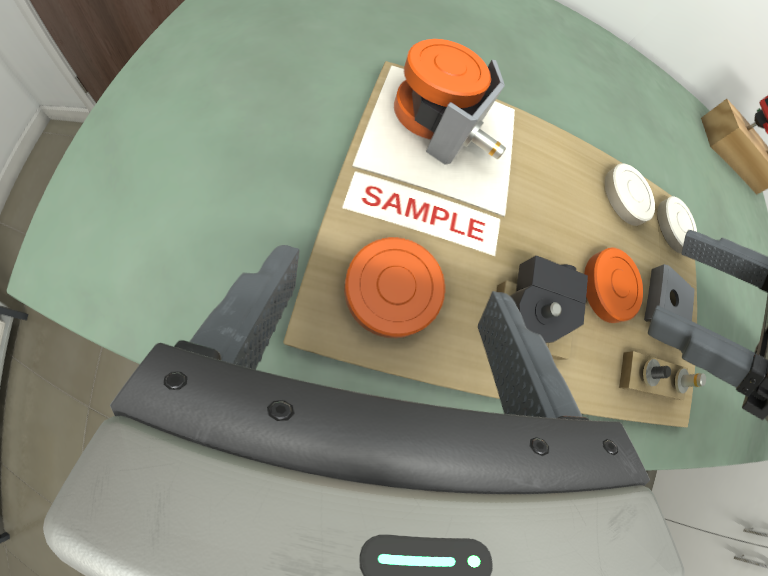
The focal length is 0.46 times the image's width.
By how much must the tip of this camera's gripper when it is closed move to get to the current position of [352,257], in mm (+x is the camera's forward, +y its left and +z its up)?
(69, 24, 20)

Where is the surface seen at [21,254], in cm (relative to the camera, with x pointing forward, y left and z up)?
(18.6, 31.1, 2.9)

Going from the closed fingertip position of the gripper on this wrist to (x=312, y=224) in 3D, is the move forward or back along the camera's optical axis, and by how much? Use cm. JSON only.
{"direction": "forward", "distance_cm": 7.9}

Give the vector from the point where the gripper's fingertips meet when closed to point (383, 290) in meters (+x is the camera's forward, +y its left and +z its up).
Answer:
(0.050, 0.004, -0.001)

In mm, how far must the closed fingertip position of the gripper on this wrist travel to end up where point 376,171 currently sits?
117

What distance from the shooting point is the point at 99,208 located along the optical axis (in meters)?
0.207

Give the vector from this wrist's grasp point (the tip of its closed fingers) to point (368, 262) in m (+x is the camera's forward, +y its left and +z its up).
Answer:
(0.054, 0.013, 0.015)

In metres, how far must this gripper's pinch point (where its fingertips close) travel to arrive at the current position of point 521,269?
0.109

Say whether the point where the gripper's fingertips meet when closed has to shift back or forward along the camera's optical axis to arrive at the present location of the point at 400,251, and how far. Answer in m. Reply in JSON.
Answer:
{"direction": "forward", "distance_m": 0.058}

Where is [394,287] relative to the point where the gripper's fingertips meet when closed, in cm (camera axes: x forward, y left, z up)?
(5.2, -0.2, 0.1)

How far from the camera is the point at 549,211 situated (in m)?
0.255

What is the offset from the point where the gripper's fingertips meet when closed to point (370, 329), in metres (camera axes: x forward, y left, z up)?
(0.049, 0.012, -0.023)

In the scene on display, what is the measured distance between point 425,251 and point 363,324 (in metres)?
0.058

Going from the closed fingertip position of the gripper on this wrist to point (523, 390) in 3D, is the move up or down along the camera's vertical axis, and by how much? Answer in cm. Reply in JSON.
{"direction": "down", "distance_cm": 3.3}

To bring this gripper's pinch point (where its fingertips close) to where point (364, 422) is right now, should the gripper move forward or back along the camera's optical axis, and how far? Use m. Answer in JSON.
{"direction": "back", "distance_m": 0.094}

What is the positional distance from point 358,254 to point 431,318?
2.24 inches

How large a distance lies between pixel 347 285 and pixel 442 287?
57 millimetres

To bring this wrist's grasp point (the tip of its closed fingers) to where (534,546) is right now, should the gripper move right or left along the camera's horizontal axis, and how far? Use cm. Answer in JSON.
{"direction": "right", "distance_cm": 1.9}

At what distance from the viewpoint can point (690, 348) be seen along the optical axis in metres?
0.149

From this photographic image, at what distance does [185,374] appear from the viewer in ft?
0.187
